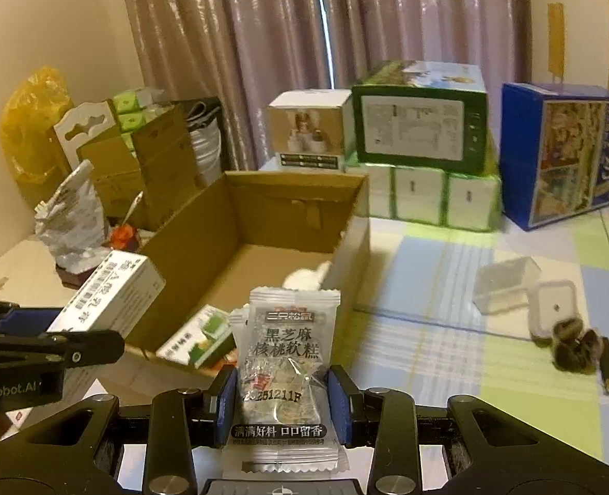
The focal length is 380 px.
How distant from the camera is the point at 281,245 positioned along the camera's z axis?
0.598 meters

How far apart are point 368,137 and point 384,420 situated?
55.1 cm

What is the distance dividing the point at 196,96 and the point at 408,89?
155.1cm

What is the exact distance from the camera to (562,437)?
0.940 ft

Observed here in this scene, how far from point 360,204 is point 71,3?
6.239ft

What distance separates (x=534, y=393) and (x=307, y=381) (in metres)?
0.338

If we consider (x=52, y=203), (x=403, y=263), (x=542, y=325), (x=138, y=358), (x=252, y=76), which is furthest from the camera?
(x=252, y=76)

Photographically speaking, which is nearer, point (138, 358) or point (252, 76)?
point (138, 358)

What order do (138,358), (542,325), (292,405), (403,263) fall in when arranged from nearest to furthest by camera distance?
(292,405)
(138,358)
(542,325)
(403,263)

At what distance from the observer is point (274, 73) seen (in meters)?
1.628

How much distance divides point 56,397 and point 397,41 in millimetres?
1604

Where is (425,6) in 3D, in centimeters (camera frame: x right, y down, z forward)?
(47.0, -92.4, 121.9)

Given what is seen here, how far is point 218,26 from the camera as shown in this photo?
150.2 centimetres

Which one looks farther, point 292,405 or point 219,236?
point 219,236

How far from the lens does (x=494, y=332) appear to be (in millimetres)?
417

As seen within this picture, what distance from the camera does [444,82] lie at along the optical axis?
1.714 feet

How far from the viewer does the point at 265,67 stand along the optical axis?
5.290 feet

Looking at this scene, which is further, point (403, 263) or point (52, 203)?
point (52, 203)

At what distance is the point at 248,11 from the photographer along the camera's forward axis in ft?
4.788

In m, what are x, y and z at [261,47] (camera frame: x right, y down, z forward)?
(-0.179, -0.894, 1.558)

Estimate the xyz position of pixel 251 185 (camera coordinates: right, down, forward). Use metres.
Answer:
(-0.076, -0.090, 0.555)

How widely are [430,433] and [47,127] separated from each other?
64.72 inches

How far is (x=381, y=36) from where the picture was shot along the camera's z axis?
136.7 centimetres
